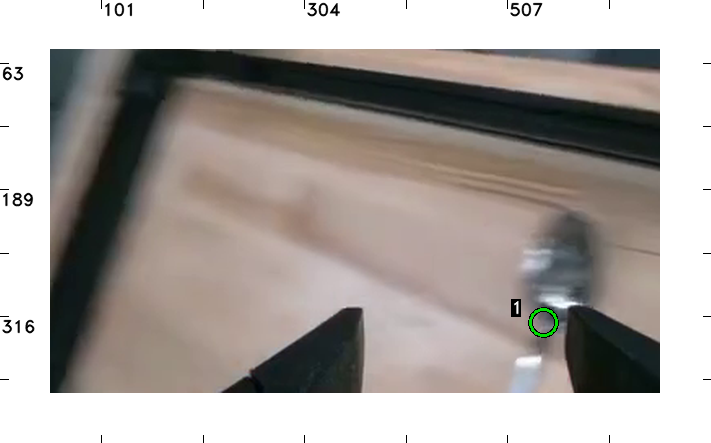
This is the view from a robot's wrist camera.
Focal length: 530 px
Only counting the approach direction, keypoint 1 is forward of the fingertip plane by 13 centimeters.
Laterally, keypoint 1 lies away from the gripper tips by 5 centimeters to the right.
